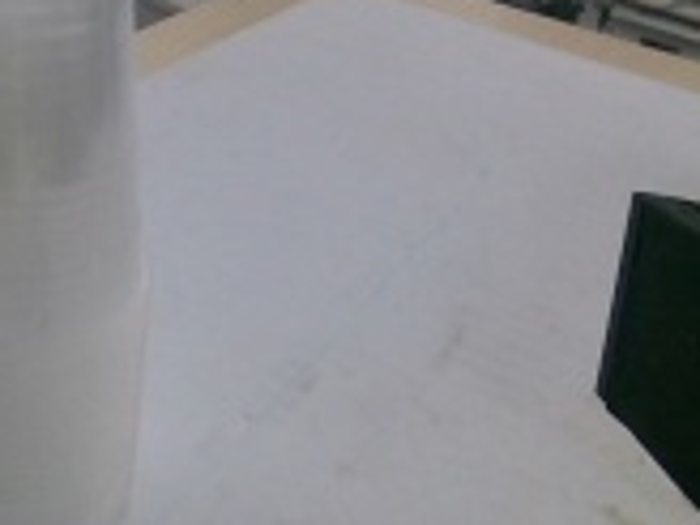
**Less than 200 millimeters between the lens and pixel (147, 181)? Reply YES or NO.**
NO

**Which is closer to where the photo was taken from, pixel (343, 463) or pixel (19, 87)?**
pixel (19, 87)

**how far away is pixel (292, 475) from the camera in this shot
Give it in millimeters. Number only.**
325

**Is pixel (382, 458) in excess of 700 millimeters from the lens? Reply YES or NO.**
NO

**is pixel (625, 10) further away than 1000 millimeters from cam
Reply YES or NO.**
YES

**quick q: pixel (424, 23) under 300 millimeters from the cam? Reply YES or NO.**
NO

